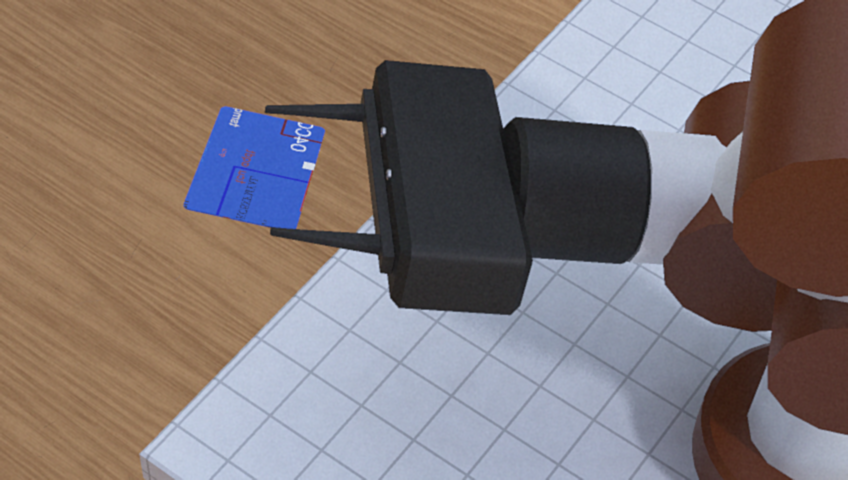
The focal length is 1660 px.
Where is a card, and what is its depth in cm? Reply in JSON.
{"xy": [255, 169], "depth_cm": 80.6}
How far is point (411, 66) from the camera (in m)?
0.865
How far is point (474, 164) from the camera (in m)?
0.809
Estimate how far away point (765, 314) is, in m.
0.848
